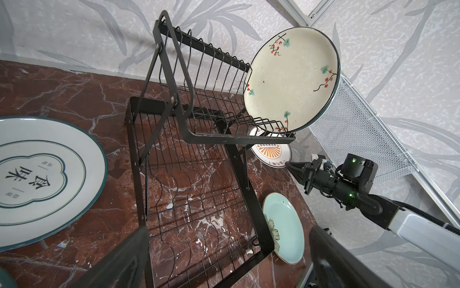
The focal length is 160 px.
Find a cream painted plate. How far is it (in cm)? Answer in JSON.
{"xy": [291, 83], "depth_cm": 33.1}
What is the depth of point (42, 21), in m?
0.332
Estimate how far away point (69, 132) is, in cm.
30.9
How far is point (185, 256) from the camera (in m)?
0.340
